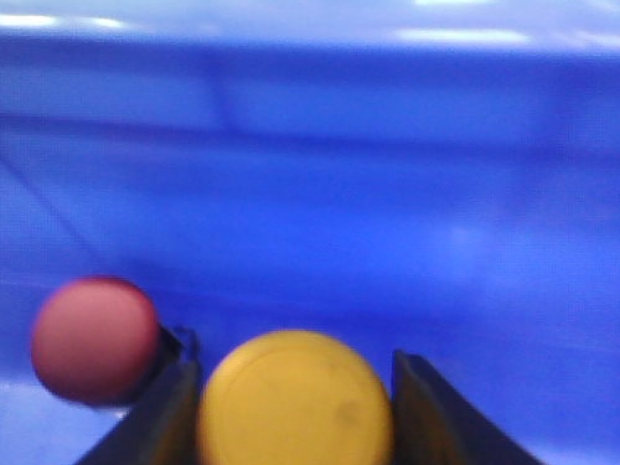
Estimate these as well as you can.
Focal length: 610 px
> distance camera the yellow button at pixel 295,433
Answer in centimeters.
about 10.8 cm
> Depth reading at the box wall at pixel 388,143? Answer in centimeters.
about 13.6 cm
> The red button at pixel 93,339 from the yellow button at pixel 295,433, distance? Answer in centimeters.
about 9.2 cm
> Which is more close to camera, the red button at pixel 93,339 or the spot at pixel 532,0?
the spot at pixel 532,0
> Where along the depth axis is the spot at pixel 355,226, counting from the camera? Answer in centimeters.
about 17.3 cm
